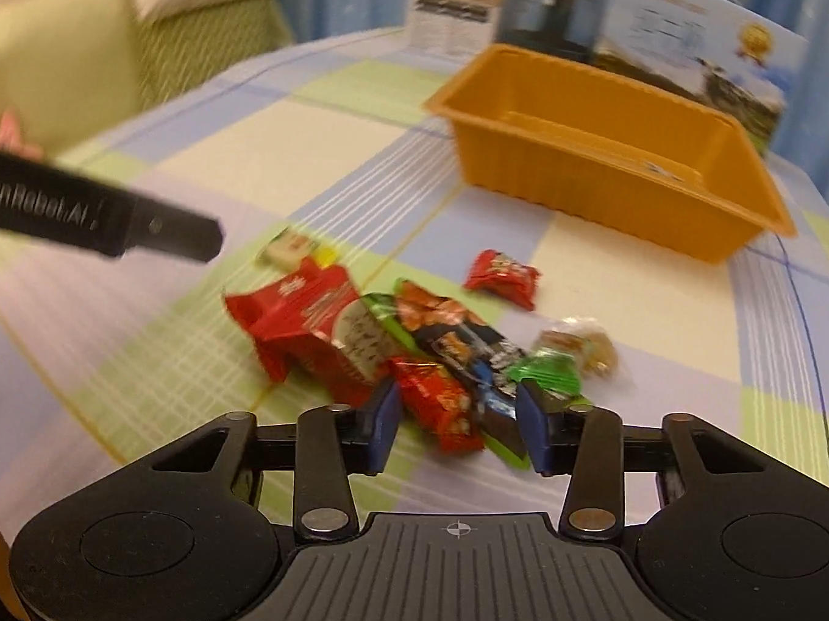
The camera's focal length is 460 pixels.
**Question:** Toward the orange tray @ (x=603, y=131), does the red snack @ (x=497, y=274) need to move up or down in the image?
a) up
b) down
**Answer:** a

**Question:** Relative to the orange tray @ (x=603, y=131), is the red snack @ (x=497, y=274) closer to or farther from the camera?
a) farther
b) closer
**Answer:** b

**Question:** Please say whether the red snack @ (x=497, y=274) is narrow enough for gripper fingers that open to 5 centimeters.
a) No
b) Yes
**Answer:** b

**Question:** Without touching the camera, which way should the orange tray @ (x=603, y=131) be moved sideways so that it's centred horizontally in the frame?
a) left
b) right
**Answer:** a

